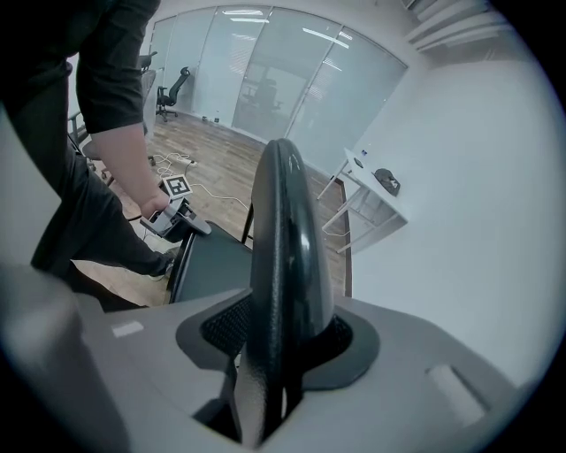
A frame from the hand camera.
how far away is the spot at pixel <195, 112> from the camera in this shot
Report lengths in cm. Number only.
230.7

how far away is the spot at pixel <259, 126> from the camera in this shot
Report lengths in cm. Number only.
228.3

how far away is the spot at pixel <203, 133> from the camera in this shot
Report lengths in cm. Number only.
201.0

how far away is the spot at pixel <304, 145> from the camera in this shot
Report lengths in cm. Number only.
229.3

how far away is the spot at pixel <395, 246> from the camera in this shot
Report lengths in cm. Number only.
88.2

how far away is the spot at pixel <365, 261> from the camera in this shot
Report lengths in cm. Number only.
112.8

